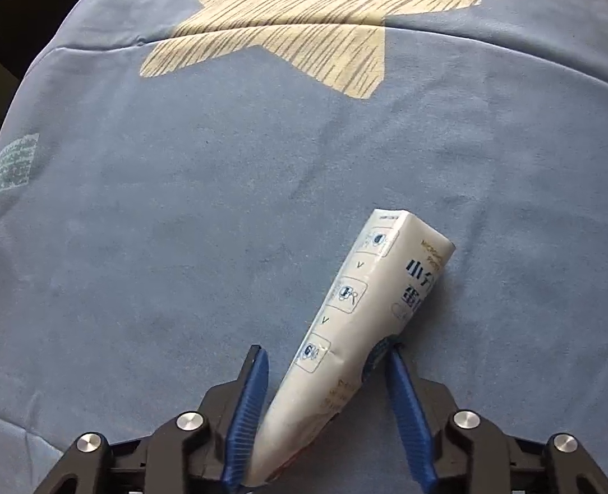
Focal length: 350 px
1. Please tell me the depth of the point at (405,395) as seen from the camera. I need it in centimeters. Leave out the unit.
9.2
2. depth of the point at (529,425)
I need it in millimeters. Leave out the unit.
113
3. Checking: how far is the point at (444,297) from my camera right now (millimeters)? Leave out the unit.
136
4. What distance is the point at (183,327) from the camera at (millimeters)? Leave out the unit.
148
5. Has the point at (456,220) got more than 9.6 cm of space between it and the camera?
Yes.
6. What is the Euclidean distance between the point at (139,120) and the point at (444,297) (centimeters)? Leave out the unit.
19.5
